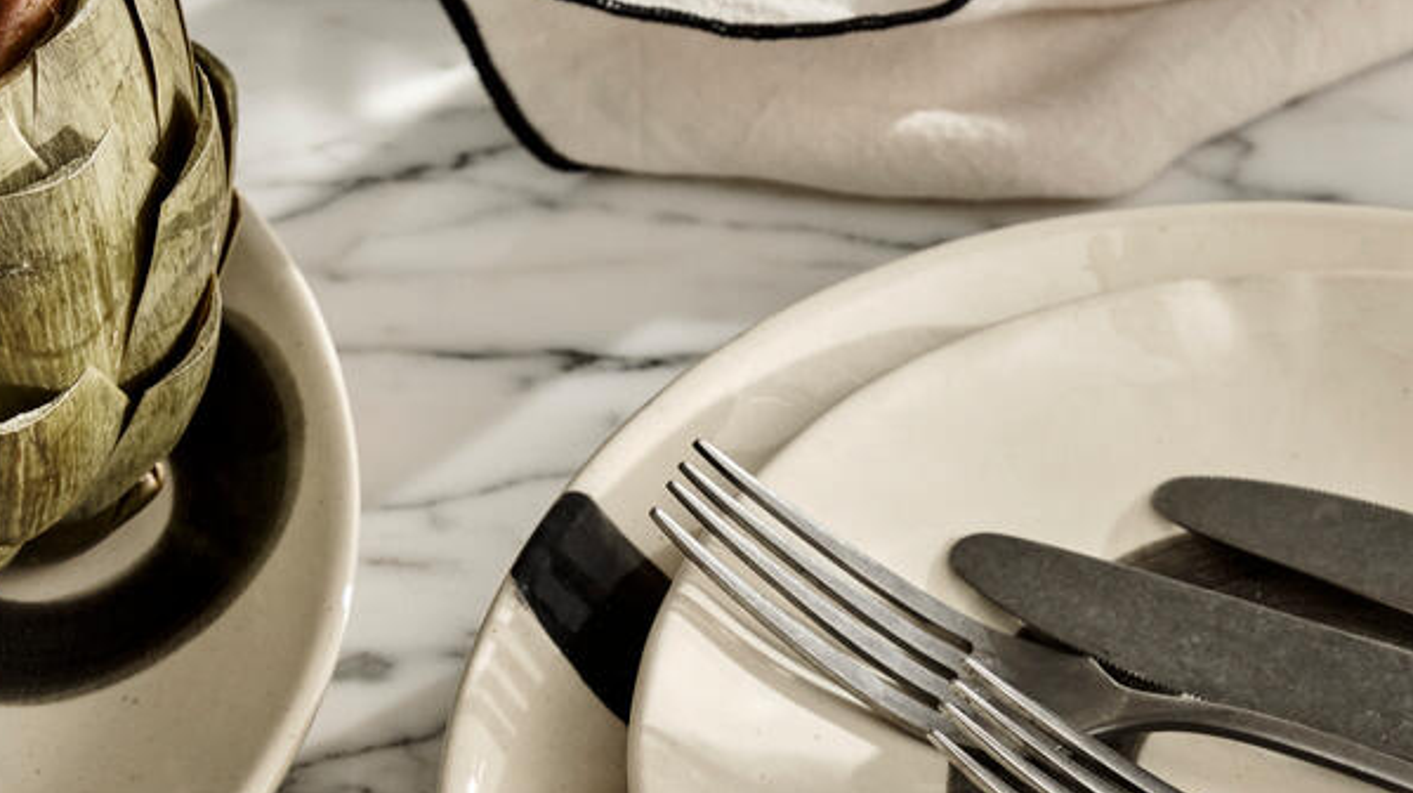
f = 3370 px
Input: From the camera, how far is the kidney bean at <3, 29> (cm)?
Output: 43.2 cm
Input: distance camera the artichoke leaf at <180, 248>
Use cm.
Output: 44.9 cm
